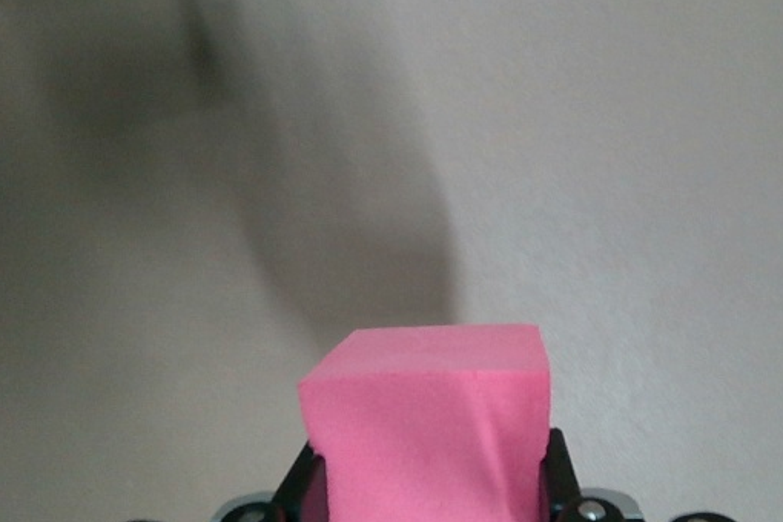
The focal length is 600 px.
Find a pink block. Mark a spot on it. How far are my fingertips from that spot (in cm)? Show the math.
Where the fingertips would meet: pixel (437, 455), depth ≈ 16.4 cm
Pink block: pixel (427, 419), depth ≈ 13.9 cm
Ahead = object depth - fingertip depth = 13.9 - 16.4 = -2.5 cm
Right of the fingertips ≈ -0.1 cm
Down from the fingertips ≈ -1.7 cm
Straight-line distance = sqrt(ahead^2 + right^2 + down^2) = sqrt((-2.5)^2 + (-0.1)^2 + (-1.7)^2) = 3.0 cm
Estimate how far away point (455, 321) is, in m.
0.266
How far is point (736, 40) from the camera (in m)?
0.265
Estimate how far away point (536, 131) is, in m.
0.261
